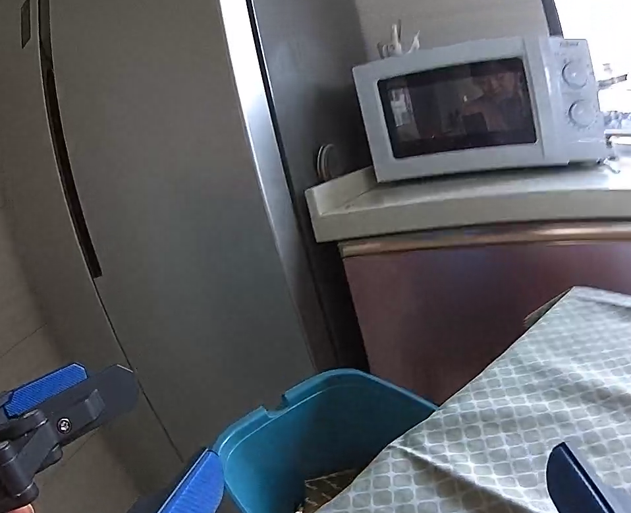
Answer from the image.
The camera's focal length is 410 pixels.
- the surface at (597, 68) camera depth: 30.1 in
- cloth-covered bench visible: 1
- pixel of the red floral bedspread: not in view
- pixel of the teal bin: (315, 443)
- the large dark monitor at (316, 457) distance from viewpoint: not visible
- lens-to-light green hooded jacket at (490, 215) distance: light green hooded jacket not found
